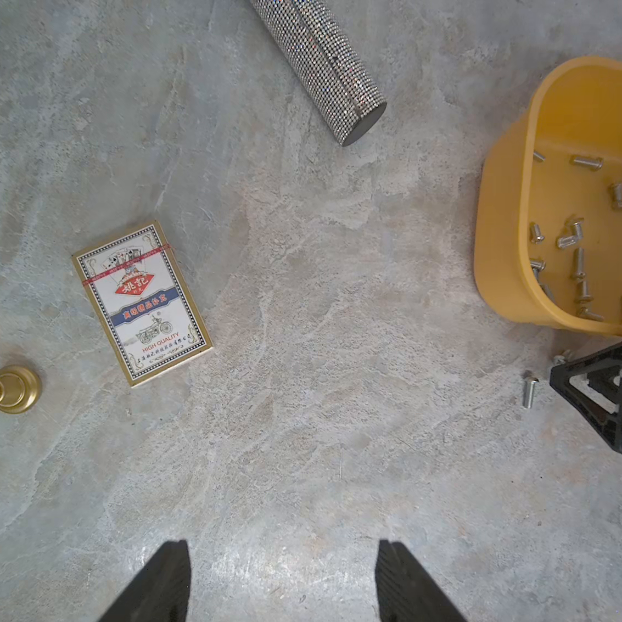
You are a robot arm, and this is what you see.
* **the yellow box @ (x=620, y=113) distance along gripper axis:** 0.246 m
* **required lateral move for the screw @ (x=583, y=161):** right
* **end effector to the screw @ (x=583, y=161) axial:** 0.258 m
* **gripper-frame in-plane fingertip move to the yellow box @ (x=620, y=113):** right by 0.240 m / up by 0.105 m
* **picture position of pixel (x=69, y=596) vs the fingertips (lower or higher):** lower
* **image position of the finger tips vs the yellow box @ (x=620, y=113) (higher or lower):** lower
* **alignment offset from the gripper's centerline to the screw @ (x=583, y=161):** right by 0.233 m / up by 0.075 m
